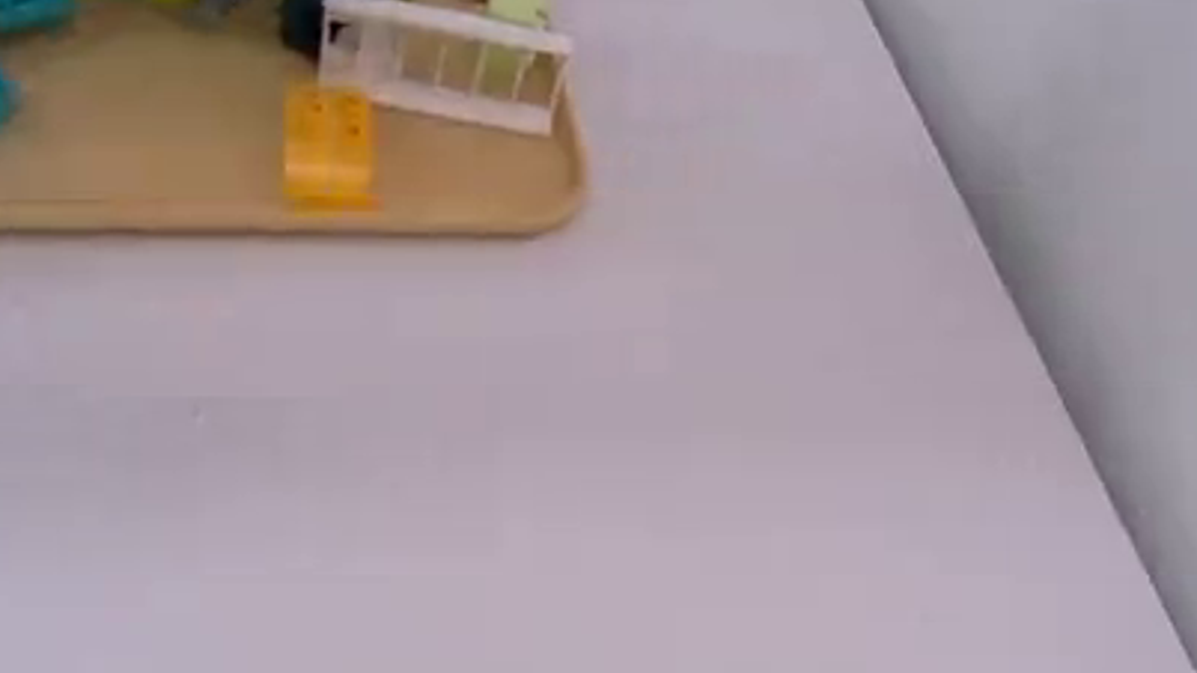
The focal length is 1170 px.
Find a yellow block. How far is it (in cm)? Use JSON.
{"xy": [326, 120], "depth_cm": 43.9}
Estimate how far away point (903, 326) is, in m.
0.486
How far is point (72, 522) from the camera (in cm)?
36.0
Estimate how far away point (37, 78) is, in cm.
44.1
